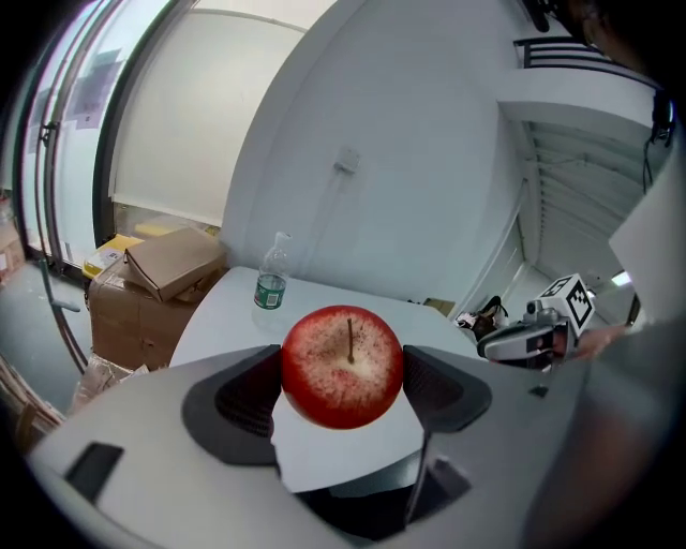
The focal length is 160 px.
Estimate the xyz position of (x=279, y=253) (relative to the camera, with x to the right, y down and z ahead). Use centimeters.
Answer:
(-12.5, -3.9, 30.2)

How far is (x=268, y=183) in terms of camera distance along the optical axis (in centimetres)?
47.3

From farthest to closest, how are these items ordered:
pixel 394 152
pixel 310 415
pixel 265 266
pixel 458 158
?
pixel 458 158
pixel 394 152
pixel 265 266
pixel 310 415

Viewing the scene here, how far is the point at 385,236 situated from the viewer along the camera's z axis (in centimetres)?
75.7

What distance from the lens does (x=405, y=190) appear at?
0.673 m

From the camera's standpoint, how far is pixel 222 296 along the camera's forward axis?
36.9cm

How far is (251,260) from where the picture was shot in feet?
1.883

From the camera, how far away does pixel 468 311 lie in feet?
7.883

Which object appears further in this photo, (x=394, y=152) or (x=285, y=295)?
(x=394, y=152)

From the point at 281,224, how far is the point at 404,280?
2.518ft

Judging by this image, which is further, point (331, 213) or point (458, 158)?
point (458, 158)

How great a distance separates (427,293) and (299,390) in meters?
1.281

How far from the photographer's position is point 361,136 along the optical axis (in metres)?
0.495

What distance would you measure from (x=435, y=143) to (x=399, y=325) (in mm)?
865

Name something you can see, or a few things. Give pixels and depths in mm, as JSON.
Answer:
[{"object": "apple", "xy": [343, 365], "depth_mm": 71}]

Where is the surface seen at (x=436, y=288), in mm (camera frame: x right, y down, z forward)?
(746, 126, 1188)

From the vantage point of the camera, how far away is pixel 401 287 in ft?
3.267

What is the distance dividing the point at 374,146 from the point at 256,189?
0.466 meters
